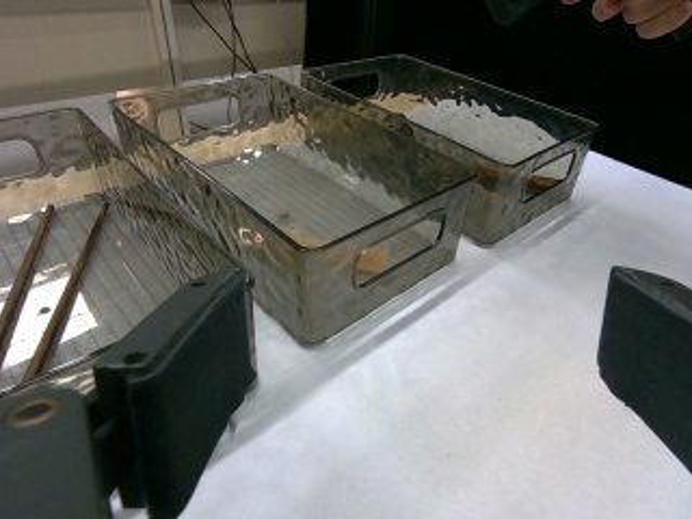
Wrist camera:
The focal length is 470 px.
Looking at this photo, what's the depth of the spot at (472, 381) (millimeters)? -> roughly 274 mm
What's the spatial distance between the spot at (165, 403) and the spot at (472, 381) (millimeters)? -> roughly 235 mm
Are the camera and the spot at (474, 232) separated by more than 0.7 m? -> no
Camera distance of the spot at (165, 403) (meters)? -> roughly 0.069 m
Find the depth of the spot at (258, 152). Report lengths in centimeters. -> roughly 49.9 cm
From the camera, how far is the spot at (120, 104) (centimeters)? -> roughly 39.6 cm
